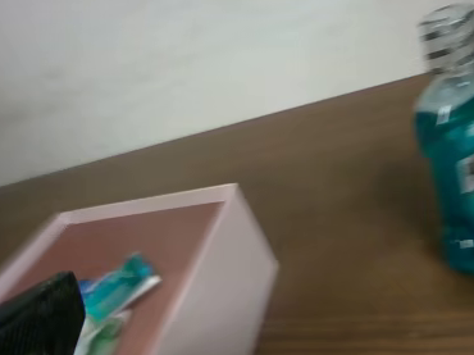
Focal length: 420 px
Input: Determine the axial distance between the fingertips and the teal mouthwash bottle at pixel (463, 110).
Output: 14.5 cm
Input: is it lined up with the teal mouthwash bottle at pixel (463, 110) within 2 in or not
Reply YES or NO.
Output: NO
